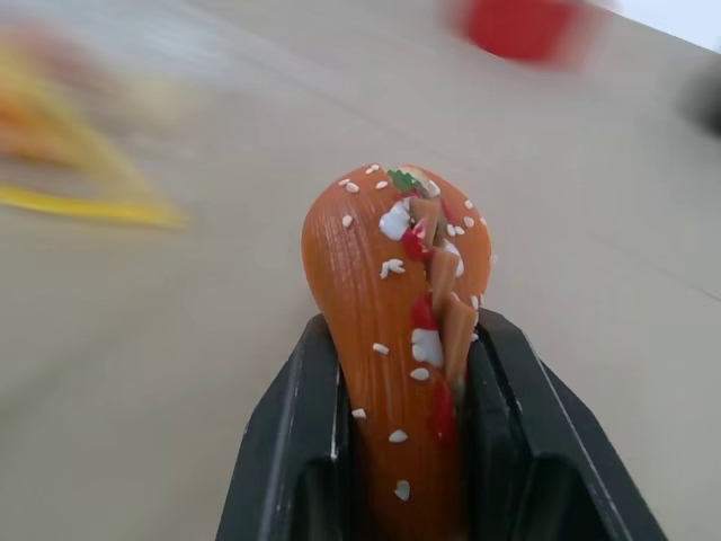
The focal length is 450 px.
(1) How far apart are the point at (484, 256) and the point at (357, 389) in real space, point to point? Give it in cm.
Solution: 3.4 cm.
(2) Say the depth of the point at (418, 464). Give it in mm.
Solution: 61 mm.
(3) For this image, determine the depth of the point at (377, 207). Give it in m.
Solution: 0.077 m.
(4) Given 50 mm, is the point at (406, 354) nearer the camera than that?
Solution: No.
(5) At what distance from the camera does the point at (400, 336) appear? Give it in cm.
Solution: 6.5 cm.
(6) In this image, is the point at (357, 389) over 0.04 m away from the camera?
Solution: Yes.
